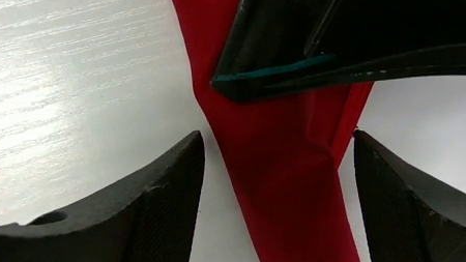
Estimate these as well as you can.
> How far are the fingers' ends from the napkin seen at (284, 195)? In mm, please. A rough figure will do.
21
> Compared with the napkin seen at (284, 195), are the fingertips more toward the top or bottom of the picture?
top
